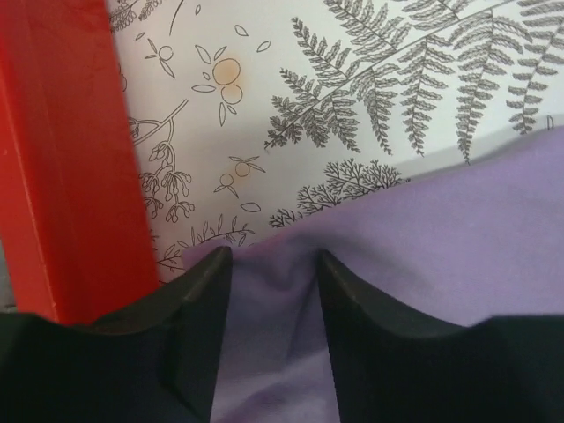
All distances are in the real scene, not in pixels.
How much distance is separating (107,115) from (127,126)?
0.054 feet

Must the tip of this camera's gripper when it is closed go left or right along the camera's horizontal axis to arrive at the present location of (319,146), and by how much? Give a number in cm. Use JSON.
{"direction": "right", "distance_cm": 2.0}

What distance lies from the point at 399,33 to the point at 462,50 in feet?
0.082

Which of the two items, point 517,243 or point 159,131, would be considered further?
point 159,131

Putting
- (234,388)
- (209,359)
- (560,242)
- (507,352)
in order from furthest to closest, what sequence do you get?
(234,388), (560,242), (209,359), (507,352)

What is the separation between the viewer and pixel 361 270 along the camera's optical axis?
0.143 meters

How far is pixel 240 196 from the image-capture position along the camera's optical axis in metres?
0.159

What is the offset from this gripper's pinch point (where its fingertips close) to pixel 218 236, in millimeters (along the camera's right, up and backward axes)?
(-26, 8, -14)

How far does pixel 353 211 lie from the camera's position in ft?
0.457

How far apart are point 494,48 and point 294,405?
0.559ft

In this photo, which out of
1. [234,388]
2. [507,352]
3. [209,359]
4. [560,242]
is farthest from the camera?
[234,388]

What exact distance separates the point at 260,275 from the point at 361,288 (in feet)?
0.200

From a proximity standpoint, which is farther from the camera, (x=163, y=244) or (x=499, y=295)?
(x=163, y=244)

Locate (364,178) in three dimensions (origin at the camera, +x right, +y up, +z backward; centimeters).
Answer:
(3.8, 1.5, -14.7)

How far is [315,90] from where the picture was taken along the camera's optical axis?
146 millimetres

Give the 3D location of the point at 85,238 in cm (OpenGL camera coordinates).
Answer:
(-6.1, -0.8, -11.1)

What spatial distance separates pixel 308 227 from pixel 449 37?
9.3 cm

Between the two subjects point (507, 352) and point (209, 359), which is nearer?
point (507, 352)

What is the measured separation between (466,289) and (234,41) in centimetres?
14.4

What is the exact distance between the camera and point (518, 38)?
129mm

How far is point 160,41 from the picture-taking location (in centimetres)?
15.6

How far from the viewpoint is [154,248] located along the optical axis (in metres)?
0.171

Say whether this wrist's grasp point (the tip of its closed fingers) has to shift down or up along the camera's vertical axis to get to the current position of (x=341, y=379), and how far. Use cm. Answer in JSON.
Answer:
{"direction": "down", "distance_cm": 2.9}

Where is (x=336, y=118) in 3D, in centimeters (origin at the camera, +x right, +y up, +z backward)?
(2.6, 4.1, -14.6)

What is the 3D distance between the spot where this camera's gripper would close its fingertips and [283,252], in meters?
0.007

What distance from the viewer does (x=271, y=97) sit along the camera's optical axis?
150 millimetres

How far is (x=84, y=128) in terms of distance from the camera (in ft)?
0.398
